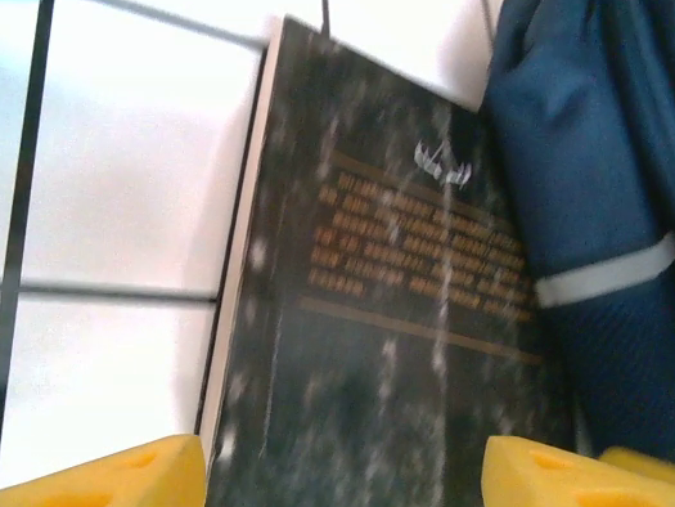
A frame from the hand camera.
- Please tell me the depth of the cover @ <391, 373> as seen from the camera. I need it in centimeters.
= 16.2
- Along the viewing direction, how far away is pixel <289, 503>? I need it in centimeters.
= 13.5
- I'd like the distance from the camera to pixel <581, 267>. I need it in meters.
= 0.189
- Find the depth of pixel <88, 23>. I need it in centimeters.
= 16.5
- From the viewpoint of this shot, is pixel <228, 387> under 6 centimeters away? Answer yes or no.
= no
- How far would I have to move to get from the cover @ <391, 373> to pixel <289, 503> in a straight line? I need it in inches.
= 2.0
